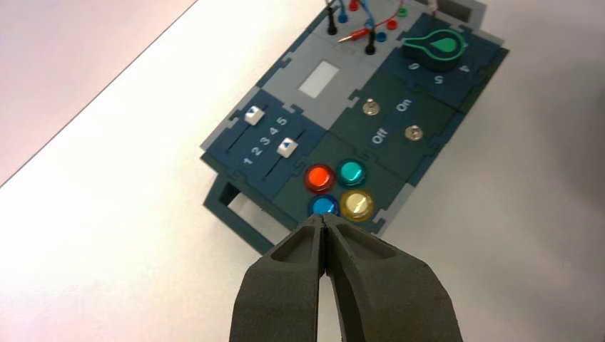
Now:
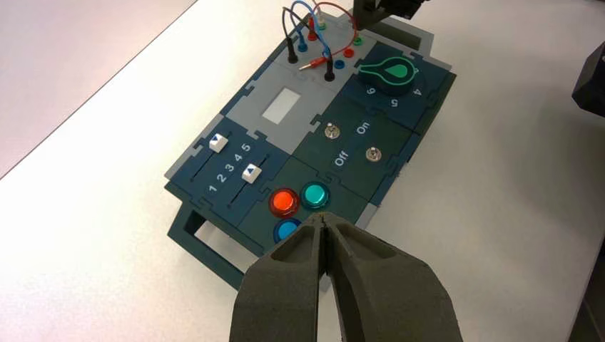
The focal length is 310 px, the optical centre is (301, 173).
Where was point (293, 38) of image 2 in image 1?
[333, 8]
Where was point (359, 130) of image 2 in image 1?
[400, 107]
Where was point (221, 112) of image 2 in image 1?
[257, 84]
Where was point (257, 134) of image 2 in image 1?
[294, 108]
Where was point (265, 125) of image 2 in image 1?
[301, 99]
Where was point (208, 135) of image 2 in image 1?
[244, 107]
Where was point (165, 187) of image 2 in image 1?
[201, 158]
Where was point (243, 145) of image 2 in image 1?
[279, 119]
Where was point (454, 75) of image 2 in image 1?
[505, 51]
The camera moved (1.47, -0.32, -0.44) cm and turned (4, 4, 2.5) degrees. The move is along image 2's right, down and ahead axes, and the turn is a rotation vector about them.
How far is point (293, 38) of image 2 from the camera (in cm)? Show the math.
Match in image 1: (333, 8)
Lens distortion: small
With the camera's turn undone = (333, 8) rotated by (-4, -4, -2.5) degrees = (304, 35)
Shift in x = 304 - 293 = 11 px
Pixels from centre = 304 - 301 = 3 px
Depth = (focal length * move right - pixels from centre * move ahead) / shift = (310 * 1.47 - 3 * (-0.44)) / 11 = (455.7 - (-1.32)) / 11 = 457.02 / 11 = 41.5 cm
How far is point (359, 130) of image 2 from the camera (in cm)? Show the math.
Match in image 1: (400, 107)
Lens distortion: small
With the camera's turn undone = (400, 107) rotated by (-4, -4, -2.5) degrees = (373, 127)
Shift in x = 373 - 359 = 14 px
Pixels from centre = 373 - 301 = 72 px
Depth = (focal length * move right - pixels from centre * move ahead) / shift = (310 * 1.47 - 72 * (-0.44)) / 14 = (455.7 - (-31.68)) / 14 = 487.38 / 14 = 34.8 cm
